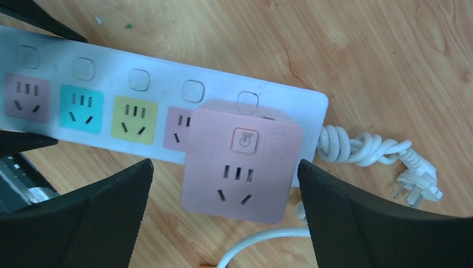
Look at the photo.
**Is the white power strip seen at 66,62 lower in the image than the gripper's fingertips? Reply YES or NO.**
NO

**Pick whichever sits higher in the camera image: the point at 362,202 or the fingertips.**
the fingertips

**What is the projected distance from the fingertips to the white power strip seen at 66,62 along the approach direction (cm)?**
about 7.1 centimetres

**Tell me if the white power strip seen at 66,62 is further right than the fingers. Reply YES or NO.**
NO

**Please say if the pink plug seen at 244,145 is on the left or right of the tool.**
right

